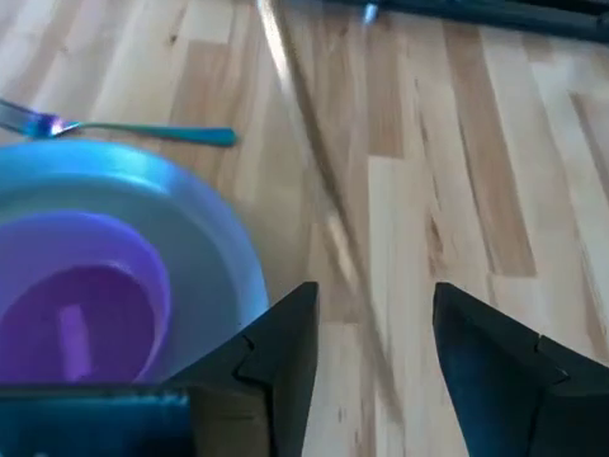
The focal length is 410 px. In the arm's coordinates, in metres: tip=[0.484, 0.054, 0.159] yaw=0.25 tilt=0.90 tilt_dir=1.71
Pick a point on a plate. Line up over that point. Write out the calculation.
Plate: at (10, 182)
Where the gripper would land: (326, 403)
Offset right in the image: about -0.219 m
Offset up in the image: about 0.129 m
Image right, in the arm's axes = (cos(yaw), sin(yaw)) = (cos(0.25), sin(0.25)) = (0.969, 0.247)
Image up, in the arm's axes = (-sin(yaw), cos(yaw)) = (-0.247, 0.969)
Move = offset right * image right + offset up * image up = -0.219 * (0.969, 0.247) + 0.129 * (-0.247, 0.969) = (-0.244, 0.071) m
New position = tip + move = (0.484, 0.054) + (-0.244, 0.071) = (0.240, 0.125) m
Length of the move = sqrt((-0.244)^2 + 0.071^2) = 0.254 m
Lined up before moving (within 0.02 m)? 0.254 >= 0.02, so no
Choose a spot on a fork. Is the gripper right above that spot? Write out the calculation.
Fork: at (36, 125)
Where the gripper would land: (326, 403)
Offset right in the image: about -0.232 m
Offset up in the image: about 0.193 m
Image right, in the arm's axes = (cos(yaw), sin(yaw)) = (cos(0.25), sin(0.25)) = (0.969, 0.247)
Image up, in the arm's axes = (-sin(yaw), cos(yaw)) = (-0.247, 0.969)
Move = offset right * image right + offset up * image up = -0.232 * (0.969, 0.247) + 0.193 * (-0.247, 0.969) = (-0.272, 0.130) m
New position = tip + move = (0.484, 0.054) + (-0.272, 0.130) = (0.212, 0.184) m
Length of the move = sqrt((-0.272)^2 + 0.130^2) = 0.301 m
Lined up (within 0.02 m)? 0.301 >= 0.02, so no
